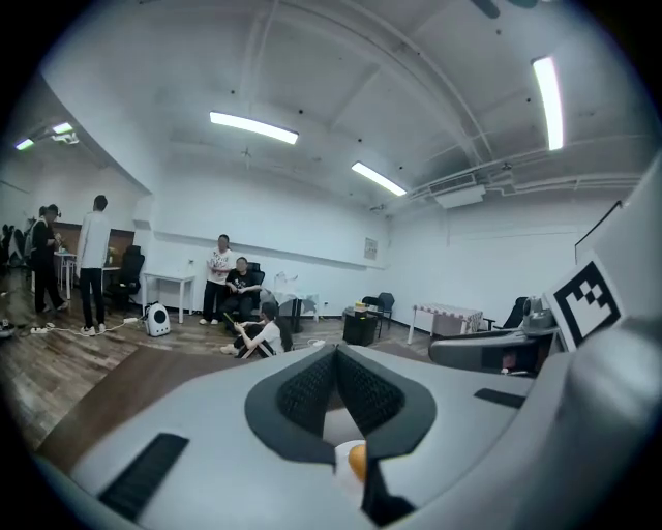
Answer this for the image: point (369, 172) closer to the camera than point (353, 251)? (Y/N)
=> Y.
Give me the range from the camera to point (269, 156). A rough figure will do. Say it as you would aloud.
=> Two hundred eighty-two centimetres.
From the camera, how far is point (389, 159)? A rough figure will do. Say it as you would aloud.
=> Two hundred eighty-two centimetres.
